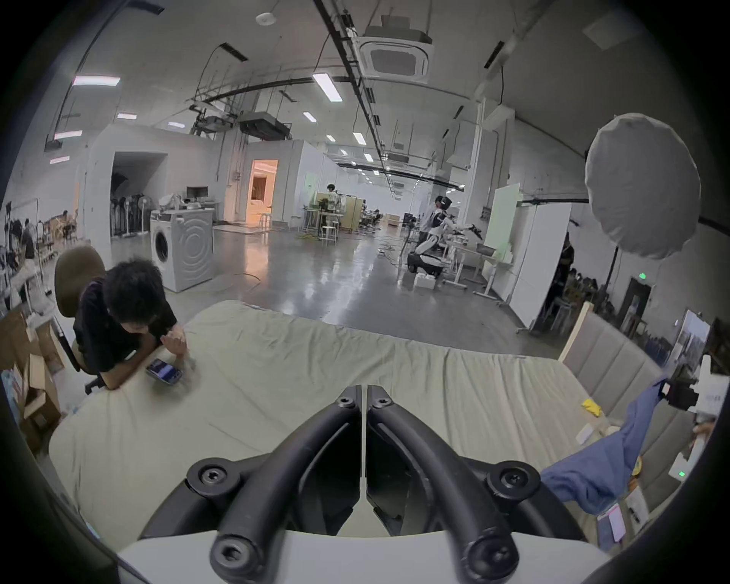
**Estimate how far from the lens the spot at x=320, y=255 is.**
14 ft

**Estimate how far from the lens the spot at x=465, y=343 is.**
6 ft

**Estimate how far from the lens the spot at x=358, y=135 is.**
19 ft

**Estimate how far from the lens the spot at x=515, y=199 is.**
9 ft

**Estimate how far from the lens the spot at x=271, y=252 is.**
13 ft

